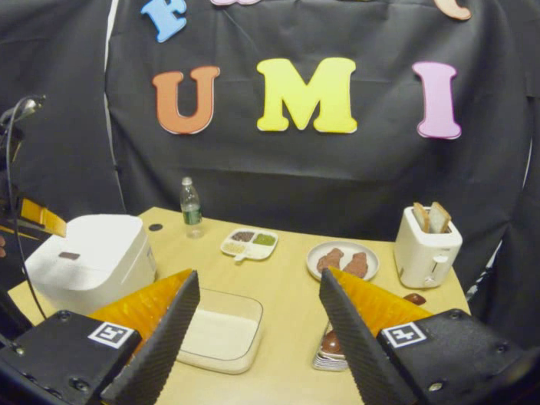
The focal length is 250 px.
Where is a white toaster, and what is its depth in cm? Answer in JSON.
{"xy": [425, 251], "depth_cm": 44.5}
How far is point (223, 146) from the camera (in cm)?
98.4
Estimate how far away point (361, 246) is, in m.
0.687
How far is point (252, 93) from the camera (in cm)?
88.9
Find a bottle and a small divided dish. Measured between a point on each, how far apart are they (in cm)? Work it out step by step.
Bottle: pixel (189, 195), depth ≈ 77.3 cm
Small divided dish: pixel (251, 243), depth ≈ 77.3 cm
Gap in the image plane ≈ 26.5 cm
Depth gap = 77.3 − 77.3 = 0.0 cm
Straight-line distance = √(gap in the image plane² + depth gap²) = √(26.5² + 0.0²) = 26.5 cm
